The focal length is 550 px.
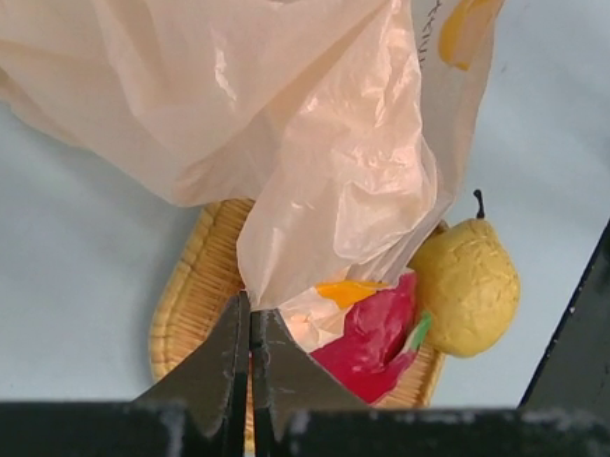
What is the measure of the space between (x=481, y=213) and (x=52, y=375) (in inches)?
13.03

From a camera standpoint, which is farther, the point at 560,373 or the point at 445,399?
the point at 560,373

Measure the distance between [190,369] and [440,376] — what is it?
329mm

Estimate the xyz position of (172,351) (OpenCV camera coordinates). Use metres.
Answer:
(-0.080, 0.074, 0.322)

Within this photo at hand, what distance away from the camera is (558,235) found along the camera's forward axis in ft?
1.577

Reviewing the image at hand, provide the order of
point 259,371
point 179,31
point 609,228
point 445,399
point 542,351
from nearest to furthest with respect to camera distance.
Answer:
point 259,371 → point 179,31 → point 445,399 → point 542,351 → point 609,228

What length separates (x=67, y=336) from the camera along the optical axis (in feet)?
1.014

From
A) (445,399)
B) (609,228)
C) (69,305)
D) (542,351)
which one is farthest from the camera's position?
(609,228)

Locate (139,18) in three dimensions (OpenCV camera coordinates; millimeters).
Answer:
(-51, -65, 166)

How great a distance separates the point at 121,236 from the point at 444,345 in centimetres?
21.1

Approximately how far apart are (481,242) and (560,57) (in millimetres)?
249

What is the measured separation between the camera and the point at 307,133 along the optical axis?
13.3 cm

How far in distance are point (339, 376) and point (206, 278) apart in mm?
102

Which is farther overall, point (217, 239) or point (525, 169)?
point (525, 169)

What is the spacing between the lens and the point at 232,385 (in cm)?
8.7

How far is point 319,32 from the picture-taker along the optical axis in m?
0.137

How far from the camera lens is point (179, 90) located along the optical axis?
6.18 inches

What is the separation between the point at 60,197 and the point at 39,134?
0.039 meters

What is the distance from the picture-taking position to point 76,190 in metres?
0.319

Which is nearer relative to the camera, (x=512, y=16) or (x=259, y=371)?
(x=259, y=371)

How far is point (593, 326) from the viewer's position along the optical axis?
0.486 m

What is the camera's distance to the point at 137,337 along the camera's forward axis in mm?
326

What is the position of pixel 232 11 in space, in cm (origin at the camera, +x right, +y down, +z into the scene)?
(-1.9, -5.6, 14.1)
